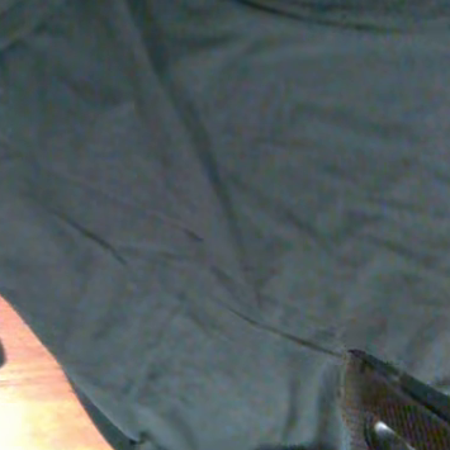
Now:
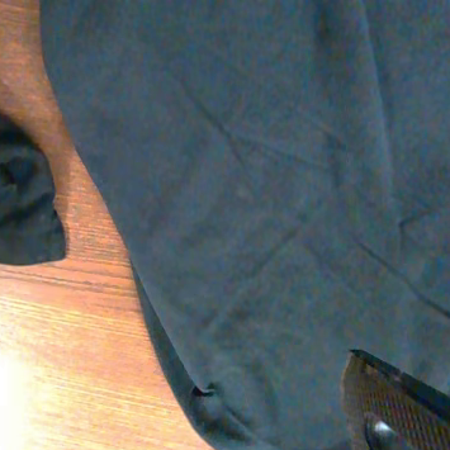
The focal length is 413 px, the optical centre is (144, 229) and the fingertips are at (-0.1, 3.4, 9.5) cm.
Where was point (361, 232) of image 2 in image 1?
[226, 299]
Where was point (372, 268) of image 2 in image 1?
[241, 322]
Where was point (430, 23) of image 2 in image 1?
[246, 133]
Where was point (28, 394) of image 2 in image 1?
out of view
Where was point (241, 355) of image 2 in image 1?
[159, 406]
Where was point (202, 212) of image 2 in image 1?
[103, 310]
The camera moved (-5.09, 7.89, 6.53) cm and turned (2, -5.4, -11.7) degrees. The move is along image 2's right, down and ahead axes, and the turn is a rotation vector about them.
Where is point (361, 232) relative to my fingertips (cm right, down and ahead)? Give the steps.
Match in image 1: (226, 299)
Lens distortion: small
Without the rotation = (226, 299) rotated by (-2, 5.4, 11.7) degrees = (250, 335)
Disparity in x = 250 - 361 = -111 px
Pixels from centre = 250 - 144 = 106 px
Depth = (focal length × move right - pixels from centre × move ahead) / disparity = (413 × (-5.09) - 106 × 6.53) / (-111) = (-2102.17 - 692.18) / (-111) = -2794.35 / (-111) = 25.2 cm
Right of the camera = (x - centre x) × depth / focal length = (361 - 144) × 25.2 / 413 = 13.2 cm
Down from the camera = (y - centre y) × depth / focal length = (232 - 229) × 25.2 / 413 = 0.2 cm
Offset = (right, down, depth) - fingertips = (13.2, 0.2, 25.2) - (-0.1, 3.4, 9.5) = (13.3, -3.2, 15.7) cm
Between the fingers? no
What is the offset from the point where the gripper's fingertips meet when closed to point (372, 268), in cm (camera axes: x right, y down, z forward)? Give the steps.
Match in image 1: (241, 322)
Lens distortion: small
Without the rotation = (241, 322) rotated by (-2, 5.4, 11.7) degrees = (261, 362)
Disparity in x = 261 - 372 = -111 px
Pixels from centre = 261 - 144 = 117 px
Depth = (focal length × move right - pixels from centre × move ahead) / disparity = (413 × (-5.09) - 117 × 6.53) / (-111) = (-2102.17 - 764.01) / (-111) = -2866.18 / (-111) = 25.8 cm
Right of the camera = (x - centre x) × depth / focal length = (372 - 144) × 25.8 / 413 = 14.2 cm
Down from the camera = (y - centre y) × depth / focal length = (268 - 229) × 25.8 / 413 = 2.4 cm
Offset = (right, down, depth) - fingertips = (14.2, 2.4, 25.8) - (-0.1, 3.4, 9.5) = (14.3, -1.0, 16.3) cm
Between the fingers? no
